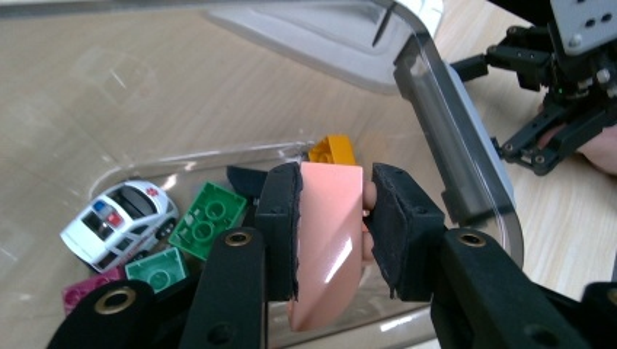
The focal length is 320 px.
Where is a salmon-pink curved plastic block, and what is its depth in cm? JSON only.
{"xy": [331, 195], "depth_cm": 10.5}
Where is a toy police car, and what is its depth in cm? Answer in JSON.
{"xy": [130, 217], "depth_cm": 19.3}
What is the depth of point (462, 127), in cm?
14.7
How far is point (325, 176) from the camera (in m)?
0.108
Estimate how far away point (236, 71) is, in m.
0.295
